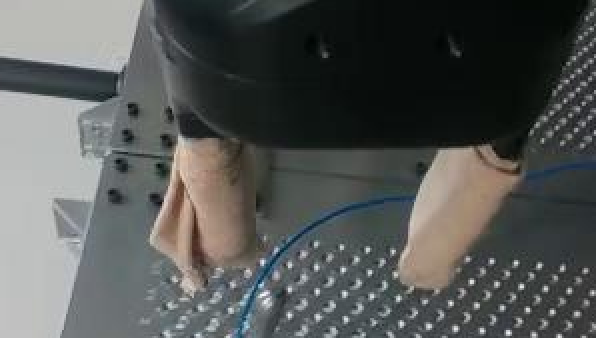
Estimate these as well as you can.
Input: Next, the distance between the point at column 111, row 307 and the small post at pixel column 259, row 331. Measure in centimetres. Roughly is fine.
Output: 17 centimetres
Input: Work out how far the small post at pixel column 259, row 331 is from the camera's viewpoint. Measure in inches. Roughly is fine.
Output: 10 inches
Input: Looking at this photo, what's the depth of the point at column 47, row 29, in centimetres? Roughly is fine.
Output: 122 centimetres
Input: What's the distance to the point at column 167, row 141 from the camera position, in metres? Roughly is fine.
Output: 0.49 metres
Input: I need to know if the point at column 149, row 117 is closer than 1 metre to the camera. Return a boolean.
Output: true
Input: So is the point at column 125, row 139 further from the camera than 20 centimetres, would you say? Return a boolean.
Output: true
